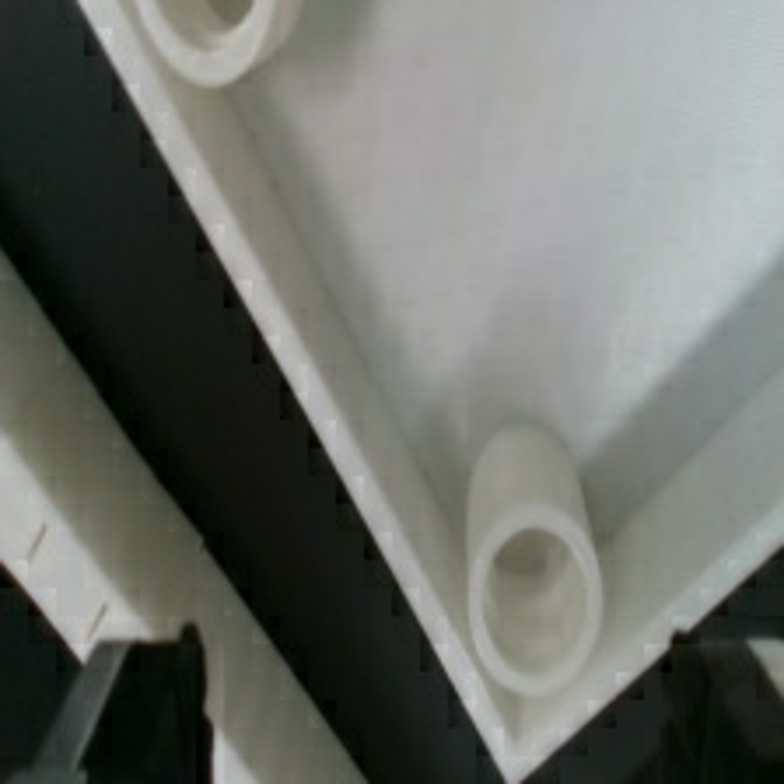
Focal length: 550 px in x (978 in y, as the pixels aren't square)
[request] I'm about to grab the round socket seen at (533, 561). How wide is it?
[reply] 3.1 cm
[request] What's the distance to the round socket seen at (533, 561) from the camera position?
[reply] 16.4 cm
